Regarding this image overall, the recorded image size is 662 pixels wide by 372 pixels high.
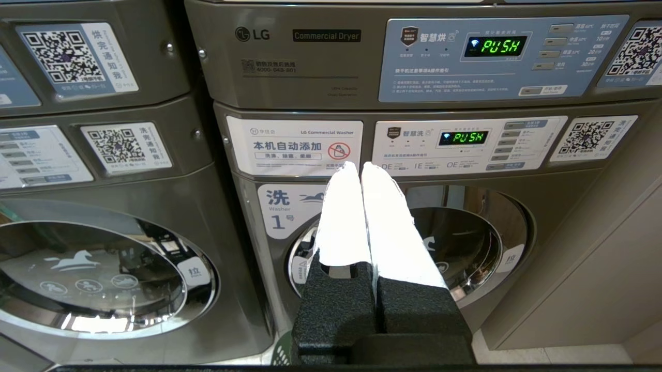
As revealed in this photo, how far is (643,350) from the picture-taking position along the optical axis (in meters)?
1.14

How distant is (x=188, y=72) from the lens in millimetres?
462

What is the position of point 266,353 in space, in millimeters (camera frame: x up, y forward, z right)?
(-574, 1165, -222)

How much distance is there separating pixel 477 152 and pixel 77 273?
0.81 m

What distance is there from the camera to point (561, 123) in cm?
48.9

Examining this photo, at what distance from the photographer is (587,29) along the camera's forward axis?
0.39m

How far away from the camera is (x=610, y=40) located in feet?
1.33

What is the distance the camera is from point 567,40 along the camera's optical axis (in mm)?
395

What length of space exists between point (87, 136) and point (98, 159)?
1.67 inches

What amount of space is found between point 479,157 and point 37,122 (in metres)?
0.62

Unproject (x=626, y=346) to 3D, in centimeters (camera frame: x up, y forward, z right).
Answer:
(-56.7, 119.4, 105.2)

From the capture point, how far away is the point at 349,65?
40.1 cm

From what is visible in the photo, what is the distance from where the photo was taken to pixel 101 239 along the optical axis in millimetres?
650

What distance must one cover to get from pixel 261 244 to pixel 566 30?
0.58m

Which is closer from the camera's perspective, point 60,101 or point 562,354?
point 60,101

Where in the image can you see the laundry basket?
[282,355]

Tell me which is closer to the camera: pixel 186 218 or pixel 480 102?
pixel 480 102

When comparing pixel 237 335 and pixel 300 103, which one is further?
pixel 237 335
